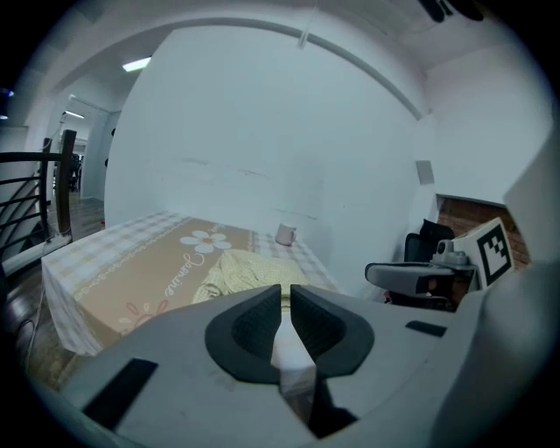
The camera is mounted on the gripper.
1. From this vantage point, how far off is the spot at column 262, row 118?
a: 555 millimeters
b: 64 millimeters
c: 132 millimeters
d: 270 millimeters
a: 555 millimeters
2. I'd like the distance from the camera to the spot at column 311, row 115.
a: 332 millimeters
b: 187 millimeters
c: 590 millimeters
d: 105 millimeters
c: 590 millimeters
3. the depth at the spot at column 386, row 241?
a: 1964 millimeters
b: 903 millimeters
b: 903 millimeters
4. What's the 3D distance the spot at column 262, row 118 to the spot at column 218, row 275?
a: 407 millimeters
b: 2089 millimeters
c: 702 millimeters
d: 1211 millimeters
c: 702 millimeters
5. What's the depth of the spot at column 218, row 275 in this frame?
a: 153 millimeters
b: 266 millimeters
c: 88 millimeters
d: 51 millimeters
b: 266 millimeters
